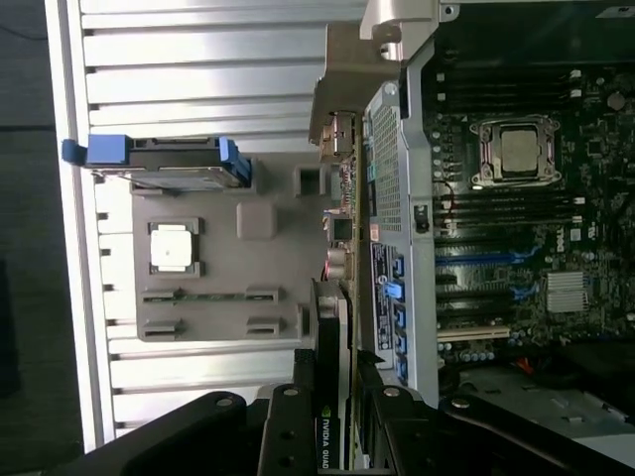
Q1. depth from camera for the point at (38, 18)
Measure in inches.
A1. 50.1 inches

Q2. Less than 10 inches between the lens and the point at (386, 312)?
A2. nope

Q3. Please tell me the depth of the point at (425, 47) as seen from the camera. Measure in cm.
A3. 28.3 centimeters

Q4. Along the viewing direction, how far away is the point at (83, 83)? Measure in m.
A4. 0.428 meters

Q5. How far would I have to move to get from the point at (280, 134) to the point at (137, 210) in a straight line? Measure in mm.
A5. 179 millimeters

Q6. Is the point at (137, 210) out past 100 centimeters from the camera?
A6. nope

